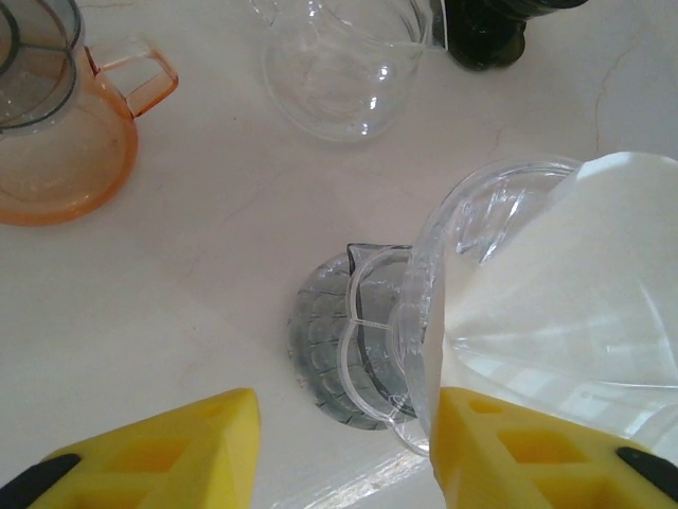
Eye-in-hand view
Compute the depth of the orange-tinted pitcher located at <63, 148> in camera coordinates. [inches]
9.6 inches
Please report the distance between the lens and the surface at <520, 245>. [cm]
14.0 centimeters
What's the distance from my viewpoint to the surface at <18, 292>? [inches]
8.9 inches
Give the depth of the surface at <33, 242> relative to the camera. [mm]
232 millimeters
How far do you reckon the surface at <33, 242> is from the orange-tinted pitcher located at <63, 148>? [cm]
5.8 centimeters
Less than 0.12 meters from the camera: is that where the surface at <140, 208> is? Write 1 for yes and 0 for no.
0
